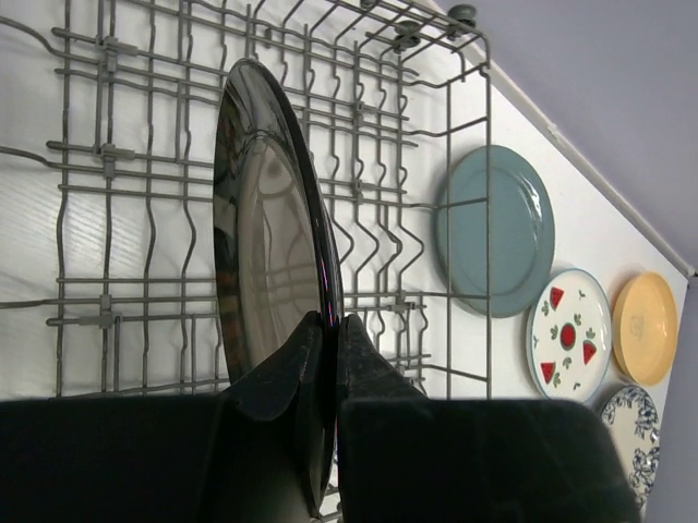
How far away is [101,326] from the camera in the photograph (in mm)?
324

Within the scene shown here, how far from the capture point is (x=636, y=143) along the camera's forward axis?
62.1 centimetres

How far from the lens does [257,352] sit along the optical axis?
23.5 centimetres

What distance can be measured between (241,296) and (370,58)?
1.111 ft

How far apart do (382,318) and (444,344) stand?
0.338 ft

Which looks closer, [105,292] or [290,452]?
[290,452]

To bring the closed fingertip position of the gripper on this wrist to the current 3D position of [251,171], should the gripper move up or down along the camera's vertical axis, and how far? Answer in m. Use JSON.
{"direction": "up", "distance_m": 0.062}

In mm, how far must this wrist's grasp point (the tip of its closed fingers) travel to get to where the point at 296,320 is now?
44

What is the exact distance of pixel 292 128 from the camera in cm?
14.5

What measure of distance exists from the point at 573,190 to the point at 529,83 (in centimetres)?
18.1

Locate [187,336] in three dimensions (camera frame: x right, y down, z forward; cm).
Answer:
(-13.9, 5.8, 35.9)

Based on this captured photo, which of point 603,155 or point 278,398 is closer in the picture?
point 278,398

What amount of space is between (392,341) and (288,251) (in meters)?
0.309

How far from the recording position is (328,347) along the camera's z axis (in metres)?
0.127

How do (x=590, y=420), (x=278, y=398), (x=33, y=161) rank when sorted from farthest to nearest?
(x=33, y=161) → (x=278, y=398) → (x=590, y=420)

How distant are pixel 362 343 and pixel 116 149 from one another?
1.027 ft

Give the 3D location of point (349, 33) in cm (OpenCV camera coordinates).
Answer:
(-0.3, -24.9, 44.9)

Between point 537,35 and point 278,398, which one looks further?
point 537,35

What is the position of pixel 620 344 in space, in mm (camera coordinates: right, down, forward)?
(443, 128, 698)

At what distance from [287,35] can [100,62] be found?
17.2 centimetres

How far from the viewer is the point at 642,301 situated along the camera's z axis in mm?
759

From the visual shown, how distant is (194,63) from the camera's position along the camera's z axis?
14.41 inches

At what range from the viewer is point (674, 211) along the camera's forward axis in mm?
731

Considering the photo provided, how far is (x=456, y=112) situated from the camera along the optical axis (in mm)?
531

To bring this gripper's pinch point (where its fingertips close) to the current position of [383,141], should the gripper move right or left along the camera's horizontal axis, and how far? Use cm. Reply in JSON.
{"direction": "right", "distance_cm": 4.0}

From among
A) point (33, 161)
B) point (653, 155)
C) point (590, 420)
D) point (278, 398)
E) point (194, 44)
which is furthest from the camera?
point (653, 155)

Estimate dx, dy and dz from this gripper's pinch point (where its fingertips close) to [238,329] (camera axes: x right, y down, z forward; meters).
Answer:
(-0.060, 0.020, 0.097)
